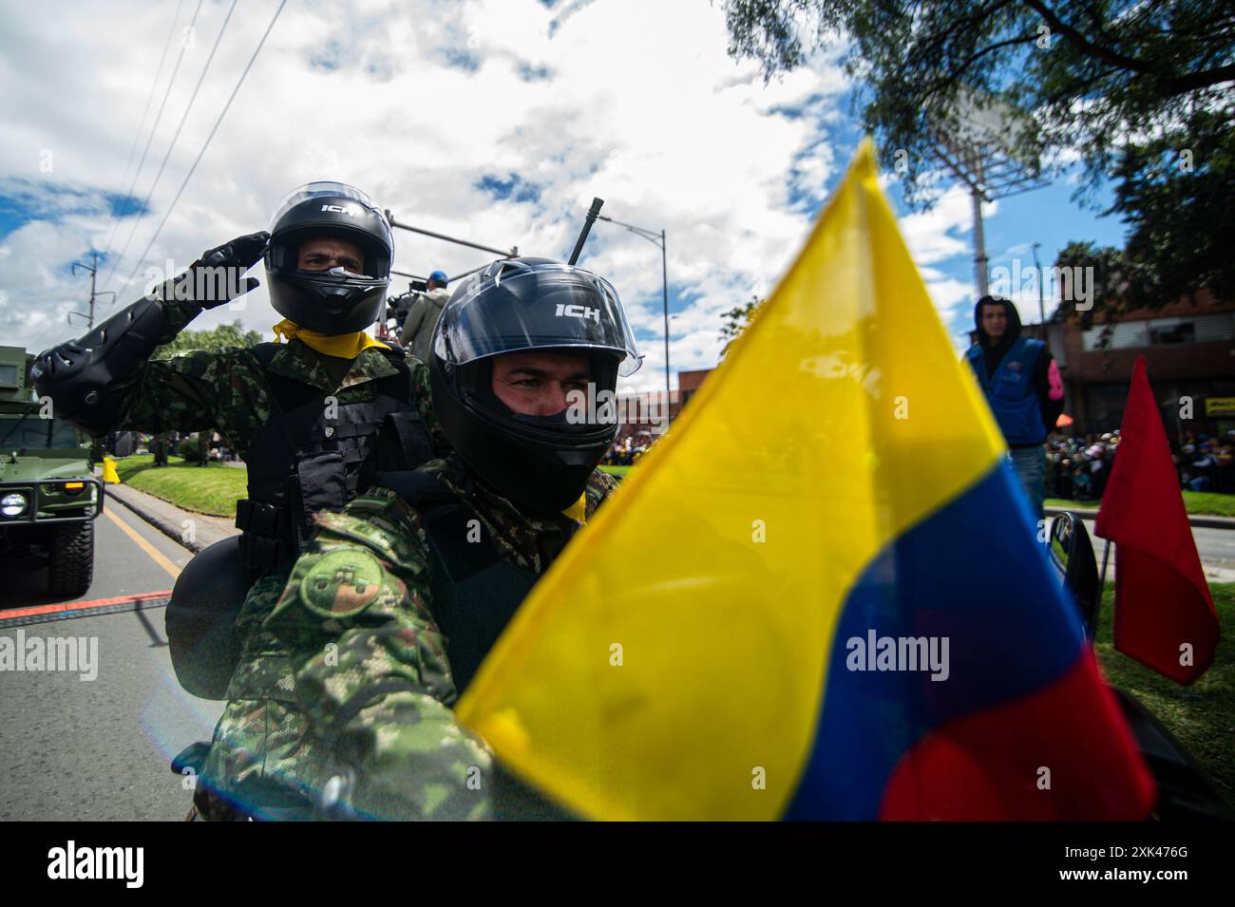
Q: Could you tell me the width of the black motorcycle helmet at (522, 327)? No need to be exact. Answer in a sentence.
A: The physical width of the black motorcycle helmet at (522, 327) comes out to 0.3 metres.
Q: Tell me the distance between the soldier wearing black helmet at (270, 425) and the black motorcycle helmet at (522, 327). No need to be exact. Answer in a sentence.
A: The distance separating the soldier wearing black helmet at (270, 425) and the black motorcycle helmet at (522, 327) is roughly 0.6 metres.
Q: the depth at the yellow neck scarf at (328, 341)? No need to be exact. Answer in a sentence.
A: The distance from the camera to the yellow neck scarf at (328, 341) is 1.4 metres.
